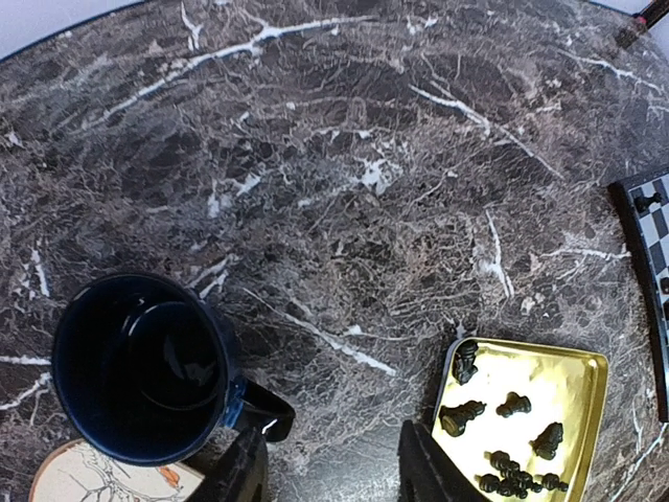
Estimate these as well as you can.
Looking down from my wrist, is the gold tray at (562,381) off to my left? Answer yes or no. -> No.
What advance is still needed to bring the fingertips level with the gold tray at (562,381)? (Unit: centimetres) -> 12 centimetres.
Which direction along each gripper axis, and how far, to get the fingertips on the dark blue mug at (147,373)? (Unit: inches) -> 5 inches left, 3 inches down, 4 inches forward.
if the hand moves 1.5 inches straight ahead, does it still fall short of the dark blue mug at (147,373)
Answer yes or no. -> Yes.
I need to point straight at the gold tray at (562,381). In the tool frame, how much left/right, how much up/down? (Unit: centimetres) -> 20 centimetres right, 11 centimetres down.
